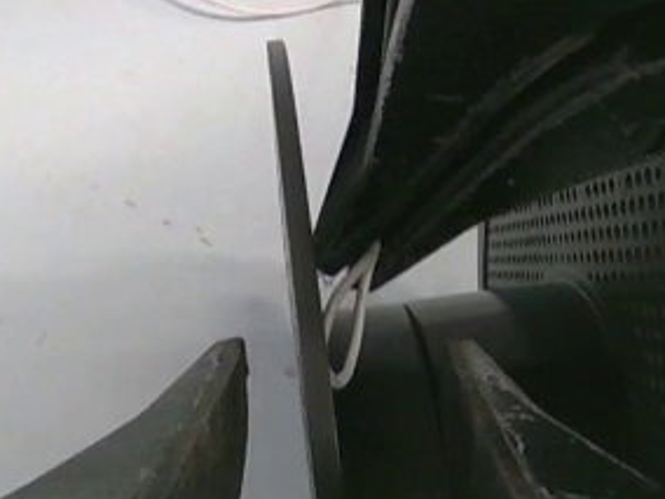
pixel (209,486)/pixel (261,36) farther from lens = pixel (261,36)
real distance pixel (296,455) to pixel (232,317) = 53 mm
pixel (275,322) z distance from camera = 317 mm
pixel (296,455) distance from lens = 300 mm
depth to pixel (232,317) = 317 mm
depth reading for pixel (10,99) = 345 mm
